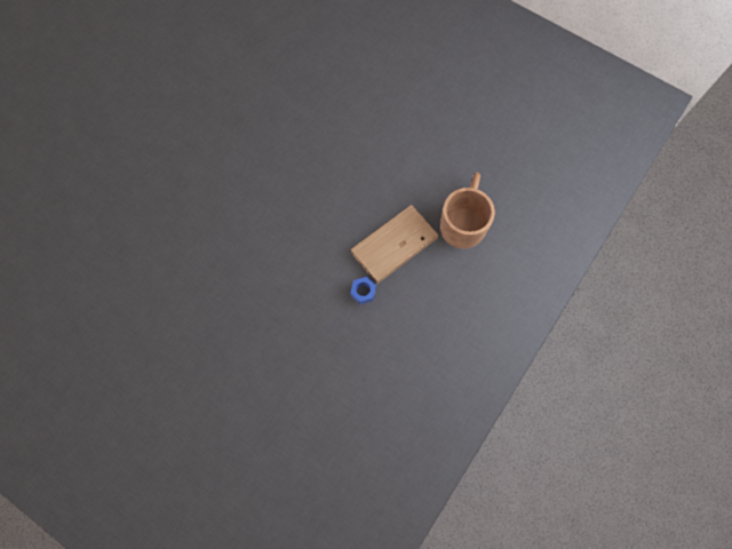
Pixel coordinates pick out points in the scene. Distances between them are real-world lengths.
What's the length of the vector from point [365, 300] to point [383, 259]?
6.7 centimetres

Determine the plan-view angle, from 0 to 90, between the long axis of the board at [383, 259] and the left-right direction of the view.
38 degrees

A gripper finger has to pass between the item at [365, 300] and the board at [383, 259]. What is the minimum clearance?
0.6 centimetres

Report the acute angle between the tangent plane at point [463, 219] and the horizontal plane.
0 degrees

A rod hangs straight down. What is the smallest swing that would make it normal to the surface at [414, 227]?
0 degrees

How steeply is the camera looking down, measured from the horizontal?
72 degrees

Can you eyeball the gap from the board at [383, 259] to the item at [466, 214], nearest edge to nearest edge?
0.8 centimetres

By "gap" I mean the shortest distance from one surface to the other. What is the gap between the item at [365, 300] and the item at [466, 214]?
12.5 centimetres

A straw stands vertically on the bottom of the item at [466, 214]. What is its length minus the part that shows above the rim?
5.6 centimetres

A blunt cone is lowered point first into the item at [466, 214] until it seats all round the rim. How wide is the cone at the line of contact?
6.2 centimetres

